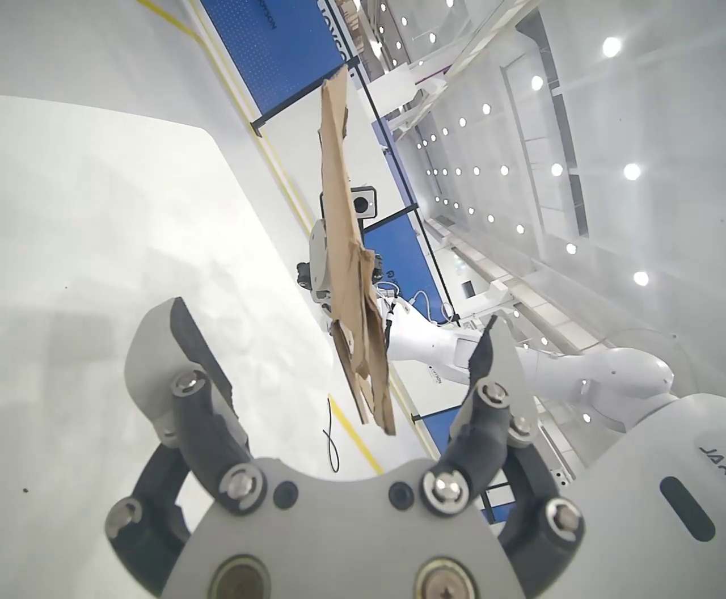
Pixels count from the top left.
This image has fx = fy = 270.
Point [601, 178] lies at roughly 350.4 centimeters from the camera.
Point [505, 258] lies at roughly 610.3 centimeters from the camera.
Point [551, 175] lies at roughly 428.3 centimeters from the camera.
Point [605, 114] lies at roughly 305.9 centimeters from the camera.
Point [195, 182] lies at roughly 43.3 centimeters from the camera.
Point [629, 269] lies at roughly 364.3 centimeters from the camera.
